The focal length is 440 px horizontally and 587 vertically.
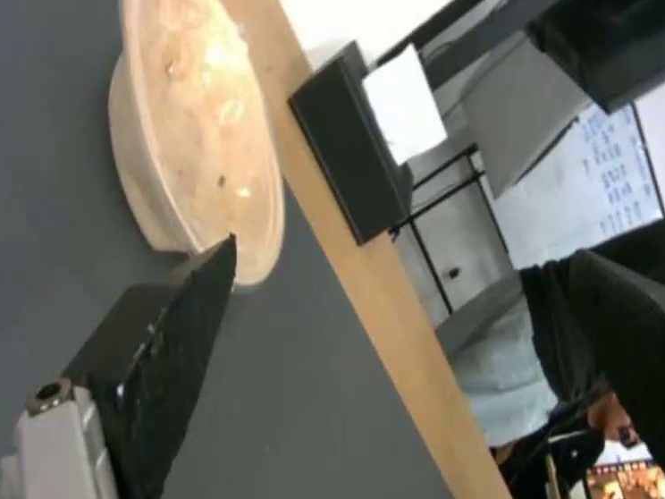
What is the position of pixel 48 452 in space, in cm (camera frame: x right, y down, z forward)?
(-4.3, 2.3, 6.8)

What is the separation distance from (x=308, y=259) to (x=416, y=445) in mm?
255

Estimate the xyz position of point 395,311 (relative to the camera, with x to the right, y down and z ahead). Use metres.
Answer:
(0.105, 0.077, 0.715)

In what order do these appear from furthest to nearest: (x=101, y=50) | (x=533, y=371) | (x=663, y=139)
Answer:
(x=663, y=139) > (x=533, y=371) > (x=101, y=50)

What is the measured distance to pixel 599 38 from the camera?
2.246 feet

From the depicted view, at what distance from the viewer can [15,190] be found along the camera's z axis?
0.258 m

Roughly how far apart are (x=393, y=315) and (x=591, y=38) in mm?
479

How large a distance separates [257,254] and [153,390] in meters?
0.242

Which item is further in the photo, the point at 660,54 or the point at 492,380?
the point at 492,380

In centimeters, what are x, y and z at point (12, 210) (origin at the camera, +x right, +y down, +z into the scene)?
(-17.5, -1.6, 25.3)

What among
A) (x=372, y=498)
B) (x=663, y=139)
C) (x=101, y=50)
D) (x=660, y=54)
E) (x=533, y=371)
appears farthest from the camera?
(x=663, y=139)

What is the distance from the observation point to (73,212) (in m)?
0.283

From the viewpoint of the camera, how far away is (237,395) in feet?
1.139

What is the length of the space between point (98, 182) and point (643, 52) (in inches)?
28.90

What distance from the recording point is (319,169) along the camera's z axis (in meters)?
0.638

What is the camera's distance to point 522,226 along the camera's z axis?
9.077 ft

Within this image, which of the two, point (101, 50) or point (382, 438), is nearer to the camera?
point (101, 50)

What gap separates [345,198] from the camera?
2.120 feet

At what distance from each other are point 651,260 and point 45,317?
4.543ft

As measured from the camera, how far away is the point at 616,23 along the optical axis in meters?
0.671

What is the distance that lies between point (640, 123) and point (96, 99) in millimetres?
2972

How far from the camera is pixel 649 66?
2.025 feet
